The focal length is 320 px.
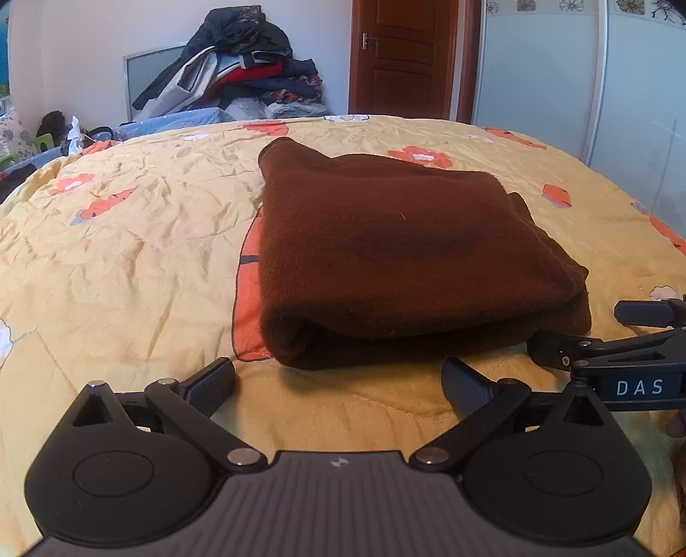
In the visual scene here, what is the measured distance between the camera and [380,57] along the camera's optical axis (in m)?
2.003

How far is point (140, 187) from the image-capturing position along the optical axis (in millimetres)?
328

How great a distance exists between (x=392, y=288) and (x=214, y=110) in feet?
3.233

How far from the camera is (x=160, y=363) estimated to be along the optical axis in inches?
5.60

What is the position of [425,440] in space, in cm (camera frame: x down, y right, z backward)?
(6.6, 3.7, -12.0)

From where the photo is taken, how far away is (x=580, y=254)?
236 millimetres

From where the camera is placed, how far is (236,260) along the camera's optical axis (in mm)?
212

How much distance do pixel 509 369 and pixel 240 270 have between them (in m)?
0.171

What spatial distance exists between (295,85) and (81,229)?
1946 millimetres

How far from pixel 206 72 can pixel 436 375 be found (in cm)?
197.3

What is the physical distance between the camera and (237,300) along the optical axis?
0.181m

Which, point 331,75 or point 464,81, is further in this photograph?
point 331,75

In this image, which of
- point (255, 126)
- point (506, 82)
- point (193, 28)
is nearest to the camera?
point (255, 126)

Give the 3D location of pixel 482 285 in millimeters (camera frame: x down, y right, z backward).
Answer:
(1, 71, -147)

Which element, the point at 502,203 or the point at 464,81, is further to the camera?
the point at 464,81

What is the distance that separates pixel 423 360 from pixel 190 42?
7.436 ft

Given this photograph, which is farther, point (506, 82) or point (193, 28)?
point (193, 28)

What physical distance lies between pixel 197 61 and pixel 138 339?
6.273ft

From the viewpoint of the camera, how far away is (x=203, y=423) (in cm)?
7.1

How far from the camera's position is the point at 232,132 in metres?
0.538

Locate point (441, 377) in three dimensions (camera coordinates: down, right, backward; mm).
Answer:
(45, 49, -143)

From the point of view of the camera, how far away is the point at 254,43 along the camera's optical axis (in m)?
1.459

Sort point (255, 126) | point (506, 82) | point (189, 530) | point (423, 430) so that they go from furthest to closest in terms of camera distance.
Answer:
point (506, 82) → point (255, 126) → point (423, 430) → point (189, 530)
